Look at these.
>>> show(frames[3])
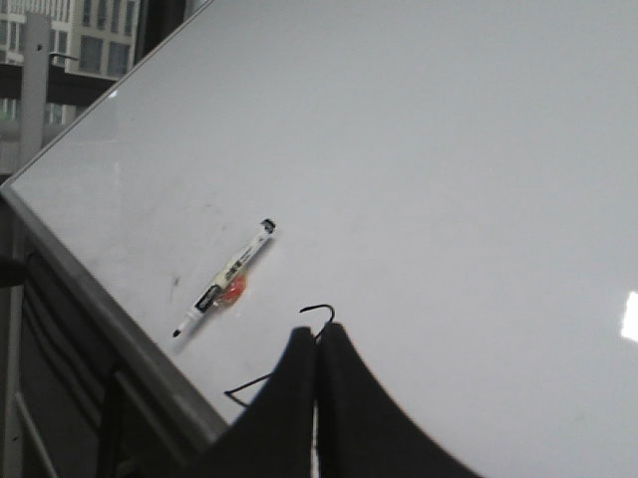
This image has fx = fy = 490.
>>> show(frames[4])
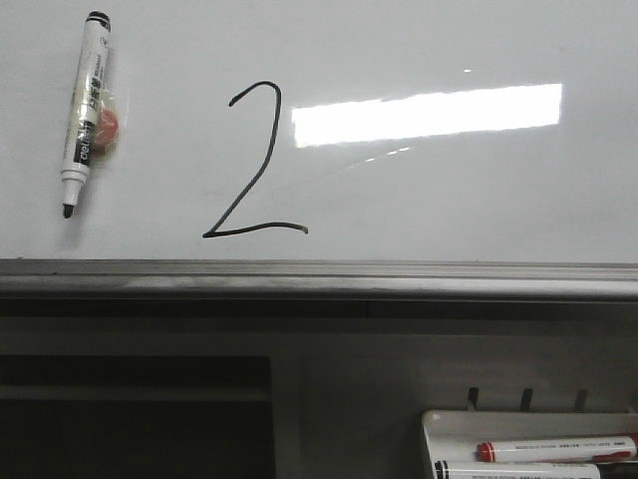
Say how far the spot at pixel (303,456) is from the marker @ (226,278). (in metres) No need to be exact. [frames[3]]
0.39

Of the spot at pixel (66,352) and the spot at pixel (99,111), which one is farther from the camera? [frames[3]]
spot at pixel (99,111)

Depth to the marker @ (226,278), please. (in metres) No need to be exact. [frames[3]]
0.45

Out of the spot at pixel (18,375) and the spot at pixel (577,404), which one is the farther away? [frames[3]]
spot at pixel (18,375)

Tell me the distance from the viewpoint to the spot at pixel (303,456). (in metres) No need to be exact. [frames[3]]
0.07

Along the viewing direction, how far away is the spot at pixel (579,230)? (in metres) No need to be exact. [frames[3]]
0.35

